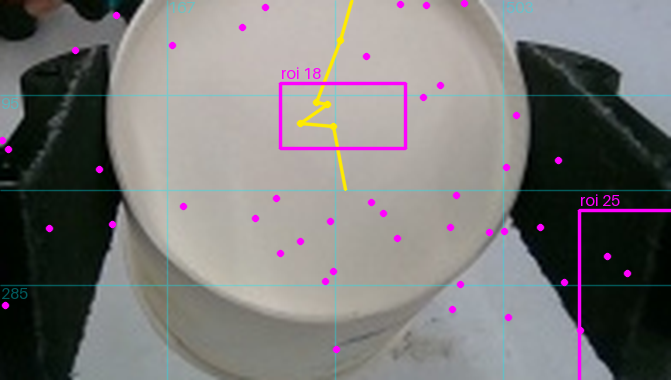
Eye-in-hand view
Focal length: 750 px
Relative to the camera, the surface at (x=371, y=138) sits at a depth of 10.2 cm.
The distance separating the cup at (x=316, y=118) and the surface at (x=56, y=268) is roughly 4.0 cm.
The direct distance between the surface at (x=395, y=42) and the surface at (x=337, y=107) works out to 1.3 cm.
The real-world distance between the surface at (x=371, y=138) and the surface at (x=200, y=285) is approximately 3.1 cm.
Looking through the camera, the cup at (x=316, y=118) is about 10.1 cm away.
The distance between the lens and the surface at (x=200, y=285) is 9.0 cm.
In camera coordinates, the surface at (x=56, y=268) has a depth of 7.9 cm.
